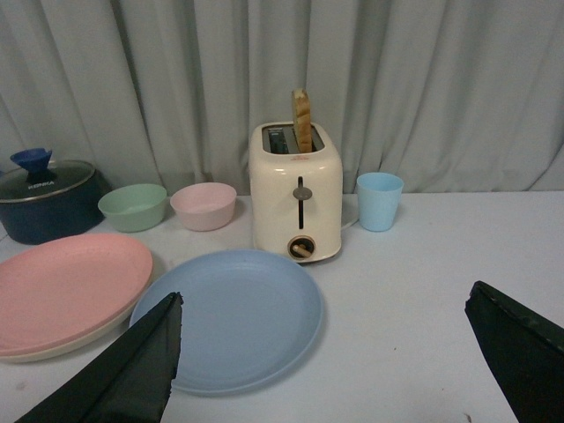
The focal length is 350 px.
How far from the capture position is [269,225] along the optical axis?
494mm

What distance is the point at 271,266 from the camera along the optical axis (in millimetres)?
506

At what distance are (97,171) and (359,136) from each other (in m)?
0.515

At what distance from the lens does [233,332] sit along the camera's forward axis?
42.0cm

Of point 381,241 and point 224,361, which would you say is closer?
point 224,361

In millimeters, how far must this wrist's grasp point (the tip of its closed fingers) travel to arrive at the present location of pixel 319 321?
317

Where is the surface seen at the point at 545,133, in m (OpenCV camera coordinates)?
(0.484, -0.152, 0.641)

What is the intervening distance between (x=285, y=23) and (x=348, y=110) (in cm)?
17.6

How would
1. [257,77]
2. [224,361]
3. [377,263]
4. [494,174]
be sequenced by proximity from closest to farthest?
[224,361]
[377,263]
[257,77]
[494,174]

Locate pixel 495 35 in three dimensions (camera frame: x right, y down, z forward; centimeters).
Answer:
(33.6, -28.4, 54.7)

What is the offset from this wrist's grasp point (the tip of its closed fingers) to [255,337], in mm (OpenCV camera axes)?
(-40, 121, 312)

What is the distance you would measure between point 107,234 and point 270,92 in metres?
0.362

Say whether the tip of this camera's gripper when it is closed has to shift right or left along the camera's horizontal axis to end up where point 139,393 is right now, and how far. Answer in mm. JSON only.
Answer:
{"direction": "left", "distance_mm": 39}

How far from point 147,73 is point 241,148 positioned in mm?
205

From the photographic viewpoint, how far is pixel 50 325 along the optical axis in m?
0.437

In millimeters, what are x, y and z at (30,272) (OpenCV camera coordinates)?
(-376, 85, 519)

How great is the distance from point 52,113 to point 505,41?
779mm

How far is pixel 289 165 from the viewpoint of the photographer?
18.11 inches

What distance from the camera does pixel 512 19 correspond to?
1.756 ft

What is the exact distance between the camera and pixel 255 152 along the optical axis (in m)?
0.498

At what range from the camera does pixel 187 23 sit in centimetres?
55.4

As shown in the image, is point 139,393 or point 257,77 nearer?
point 139,393

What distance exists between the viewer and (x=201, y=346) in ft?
1.326

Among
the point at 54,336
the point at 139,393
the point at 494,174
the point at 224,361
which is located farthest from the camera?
the point at 494,174

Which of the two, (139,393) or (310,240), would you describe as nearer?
(139,393)

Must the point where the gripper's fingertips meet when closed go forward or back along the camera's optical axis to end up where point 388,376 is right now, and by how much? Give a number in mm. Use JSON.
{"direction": "forward", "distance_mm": 270}

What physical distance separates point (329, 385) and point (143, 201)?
1.657 ft
